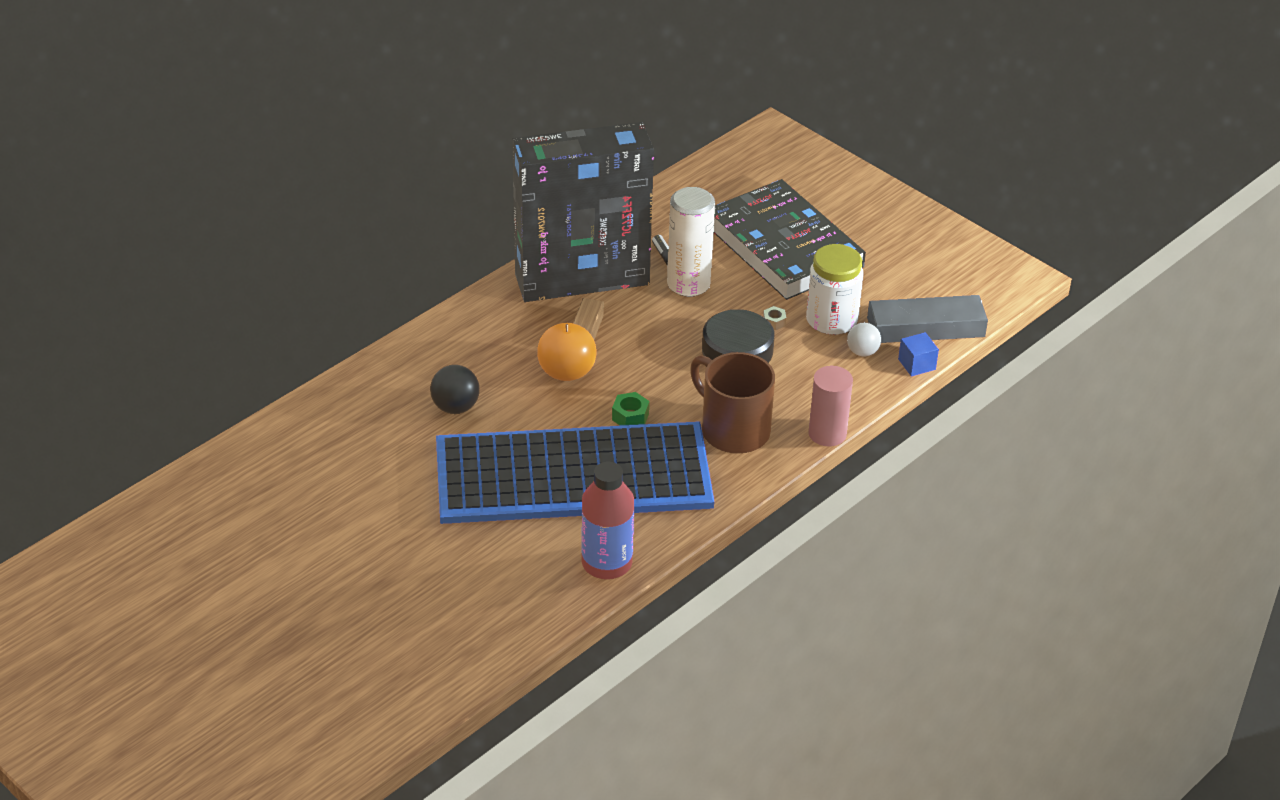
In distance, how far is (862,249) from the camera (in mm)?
2792

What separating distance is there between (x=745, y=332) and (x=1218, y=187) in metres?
1.617

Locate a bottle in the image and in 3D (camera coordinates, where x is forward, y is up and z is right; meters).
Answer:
[607, 523], at (2.351, -0.129, -0.034)

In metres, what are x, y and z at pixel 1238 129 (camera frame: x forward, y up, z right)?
(4.102, 0.492, 1.088)

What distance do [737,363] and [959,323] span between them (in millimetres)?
303

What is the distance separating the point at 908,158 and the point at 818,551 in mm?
2316

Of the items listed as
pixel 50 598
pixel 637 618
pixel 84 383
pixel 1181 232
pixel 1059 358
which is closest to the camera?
pixel 1059 358

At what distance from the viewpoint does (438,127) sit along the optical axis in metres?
4.054

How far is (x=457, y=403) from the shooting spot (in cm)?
256.0

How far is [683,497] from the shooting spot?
2.482m

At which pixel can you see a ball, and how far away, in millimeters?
(864, 339), 2656 millimeters

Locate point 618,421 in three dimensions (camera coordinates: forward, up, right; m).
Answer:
(2.583, -0.025, -0.025)

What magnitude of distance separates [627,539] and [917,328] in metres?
0.518

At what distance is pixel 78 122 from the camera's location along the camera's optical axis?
4041 millimetres

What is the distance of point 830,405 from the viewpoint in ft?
8.285

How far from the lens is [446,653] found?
2.327 metres

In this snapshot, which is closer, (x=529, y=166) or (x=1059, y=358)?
(x=1059, y=358)

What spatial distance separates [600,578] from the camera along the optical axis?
2.409 metres
